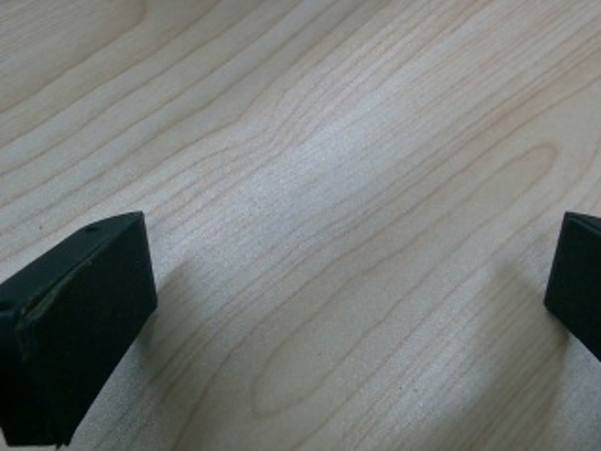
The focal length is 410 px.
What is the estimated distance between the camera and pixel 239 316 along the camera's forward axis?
0.323 ft

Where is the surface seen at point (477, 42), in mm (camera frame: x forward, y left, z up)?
(133, -59, 61)

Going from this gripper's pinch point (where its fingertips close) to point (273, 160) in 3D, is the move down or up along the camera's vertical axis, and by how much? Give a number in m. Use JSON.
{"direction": "up", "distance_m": 0.020}

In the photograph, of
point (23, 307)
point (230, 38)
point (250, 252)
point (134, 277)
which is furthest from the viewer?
point (230, 38)

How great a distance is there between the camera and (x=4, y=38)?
0.138 metres

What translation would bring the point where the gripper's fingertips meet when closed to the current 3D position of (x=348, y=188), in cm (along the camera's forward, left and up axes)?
(0.1, 0.1, 1.2)

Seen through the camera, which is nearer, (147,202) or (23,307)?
(23,307)

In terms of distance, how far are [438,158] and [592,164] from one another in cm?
4.5

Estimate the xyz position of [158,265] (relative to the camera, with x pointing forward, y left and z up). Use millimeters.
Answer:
(104, 36, -10)

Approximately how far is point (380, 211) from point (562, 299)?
0.047 meters

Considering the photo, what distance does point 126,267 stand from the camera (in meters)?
0.079

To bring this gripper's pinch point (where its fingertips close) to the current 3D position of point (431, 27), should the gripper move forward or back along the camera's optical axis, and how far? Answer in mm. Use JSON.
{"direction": "forward", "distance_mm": 25}

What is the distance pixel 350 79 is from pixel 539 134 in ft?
0.195

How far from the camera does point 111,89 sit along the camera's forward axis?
0.128 meters

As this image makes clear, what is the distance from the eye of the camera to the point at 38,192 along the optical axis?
0.114m

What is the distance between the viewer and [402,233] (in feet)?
0.347

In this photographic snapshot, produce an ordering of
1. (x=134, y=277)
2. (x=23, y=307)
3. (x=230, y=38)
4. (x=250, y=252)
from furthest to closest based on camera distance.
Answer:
(x=230, y=38) → (x=250, y=252) → (x=134, y=277) → (x=23, y=307)

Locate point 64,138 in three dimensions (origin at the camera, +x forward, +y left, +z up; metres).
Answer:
(0.121, 0.069, 0.026)

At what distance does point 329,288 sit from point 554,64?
105 millimetres

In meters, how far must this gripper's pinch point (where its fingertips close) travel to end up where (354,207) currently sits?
0.007

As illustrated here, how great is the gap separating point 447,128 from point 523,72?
3.6 centimetres

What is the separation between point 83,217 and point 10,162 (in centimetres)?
3.0

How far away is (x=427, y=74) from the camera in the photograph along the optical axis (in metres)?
0.128

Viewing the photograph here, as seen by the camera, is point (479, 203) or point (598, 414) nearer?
point (598, 414)

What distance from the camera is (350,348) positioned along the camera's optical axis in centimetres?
9.4

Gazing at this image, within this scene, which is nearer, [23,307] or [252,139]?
[23,307]

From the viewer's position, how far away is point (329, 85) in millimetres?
127
